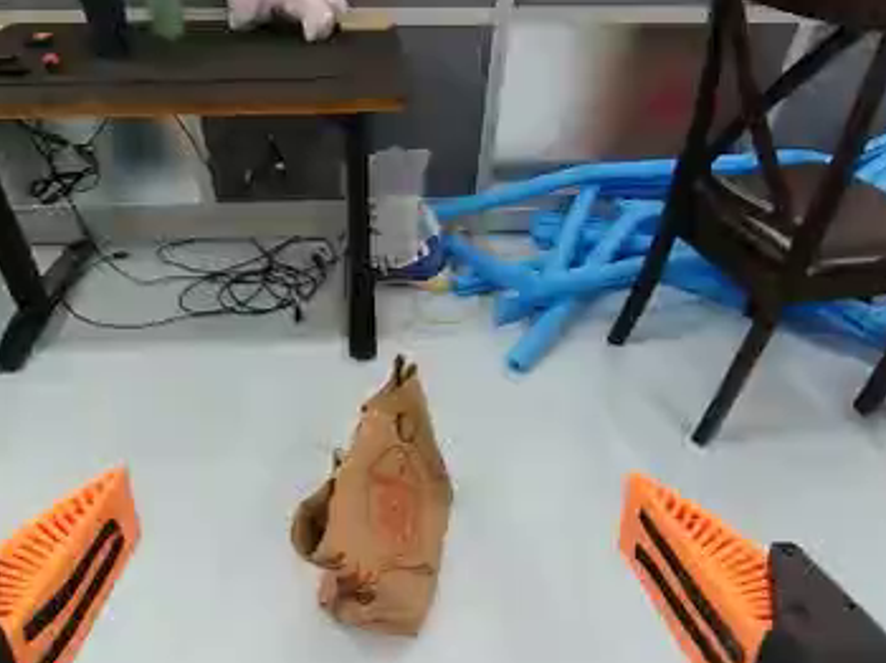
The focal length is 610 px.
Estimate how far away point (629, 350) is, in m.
1.59
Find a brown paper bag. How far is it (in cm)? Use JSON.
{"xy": [370, 527], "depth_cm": 91.7}
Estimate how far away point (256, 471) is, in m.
1.27
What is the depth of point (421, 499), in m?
1.07
